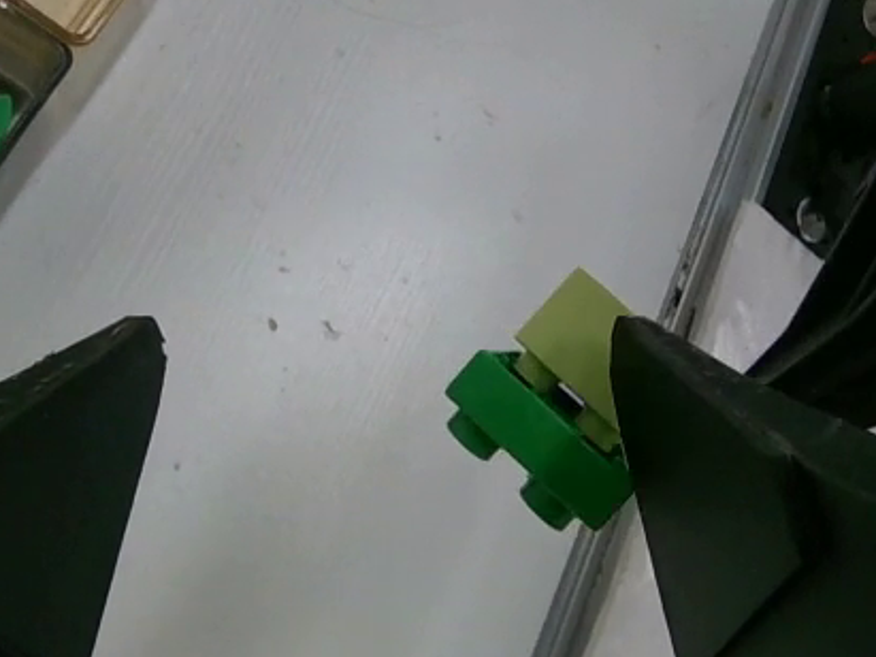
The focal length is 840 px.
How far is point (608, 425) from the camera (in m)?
0.156
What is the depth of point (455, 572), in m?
0.406
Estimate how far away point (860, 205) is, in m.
0.181
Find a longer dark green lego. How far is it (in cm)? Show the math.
Pixel: (580, 481)
Edges: (461, 373), (610, 517)
Size in pixels = √((610 − 461)² + (517 − 373)²) = 207 px
Physical size ≈ 3.2 cm
Distance = focal length × physical size / size in pixels = 840 × 3.2 / 207 = 13.0 cm
